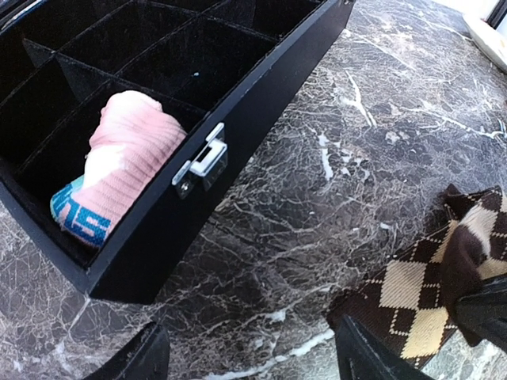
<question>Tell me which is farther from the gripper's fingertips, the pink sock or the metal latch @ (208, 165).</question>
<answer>pink sock</answer>
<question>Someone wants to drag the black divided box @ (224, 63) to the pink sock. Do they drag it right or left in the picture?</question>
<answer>left</answer>
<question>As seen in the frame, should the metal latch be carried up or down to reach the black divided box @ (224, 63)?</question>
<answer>up</answer>
